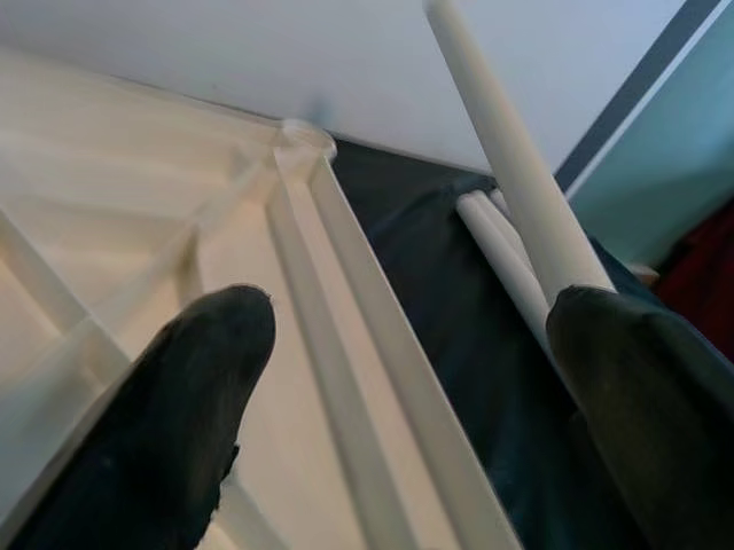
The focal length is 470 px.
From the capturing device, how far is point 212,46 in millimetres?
462

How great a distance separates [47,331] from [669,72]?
101.5 cm

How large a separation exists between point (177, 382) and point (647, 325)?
0.236 feet

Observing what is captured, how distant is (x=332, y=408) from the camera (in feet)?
0.802

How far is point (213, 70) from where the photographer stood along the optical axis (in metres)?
0.475

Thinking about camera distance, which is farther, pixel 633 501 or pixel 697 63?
pixel 697 63

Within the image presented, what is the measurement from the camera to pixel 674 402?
65mm

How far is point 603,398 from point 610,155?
99.6 cm

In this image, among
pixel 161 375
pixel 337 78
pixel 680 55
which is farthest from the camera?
pixel 680 55

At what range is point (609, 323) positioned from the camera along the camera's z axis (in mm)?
81

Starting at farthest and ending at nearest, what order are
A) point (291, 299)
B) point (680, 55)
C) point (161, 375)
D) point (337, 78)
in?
point (680, 55), point (337, 78), point (291, 299), point (161, 375)

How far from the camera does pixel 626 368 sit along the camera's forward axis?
0.246 ft

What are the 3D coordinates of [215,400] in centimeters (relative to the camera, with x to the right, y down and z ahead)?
(-2.4, 2.0, 7.2)

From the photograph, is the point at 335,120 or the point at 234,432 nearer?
the point at 234,432

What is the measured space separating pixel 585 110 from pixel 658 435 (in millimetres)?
877

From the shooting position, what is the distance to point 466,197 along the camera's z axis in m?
0.630

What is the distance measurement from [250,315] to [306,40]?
19.25 inches

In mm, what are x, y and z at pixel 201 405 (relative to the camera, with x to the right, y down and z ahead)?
(-25, 19, 67)

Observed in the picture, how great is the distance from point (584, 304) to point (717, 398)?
0.033 metres

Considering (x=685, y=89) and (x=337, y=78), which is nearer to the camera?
(x=337, y=78)

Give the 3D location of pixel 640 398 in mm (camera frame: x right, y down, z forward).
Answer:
(42, 19, 71)

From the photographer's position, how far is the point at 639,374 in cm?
7.2

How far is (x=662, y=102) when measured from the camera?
888 mm
